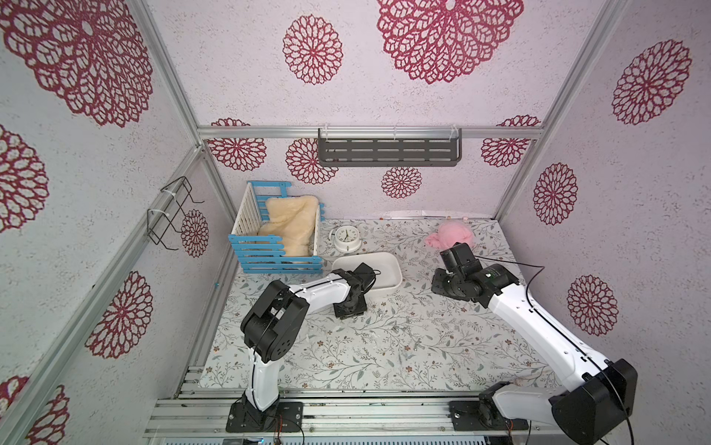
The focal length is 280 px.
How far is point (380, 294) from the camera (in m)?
0.98
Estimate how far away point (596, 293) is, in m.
0.78
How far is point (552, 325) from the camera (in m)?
0.46
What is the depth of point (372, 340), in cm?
89.2
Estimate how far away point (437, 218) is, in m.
1.27
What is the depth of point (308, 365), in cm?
84.5
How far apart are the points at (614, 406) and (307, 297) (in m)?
0.53
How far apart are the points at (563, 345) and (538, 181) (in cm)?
78.1
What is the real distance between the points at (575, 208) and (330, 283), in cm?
80.1
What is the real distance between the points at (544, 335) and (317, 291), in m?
0.42
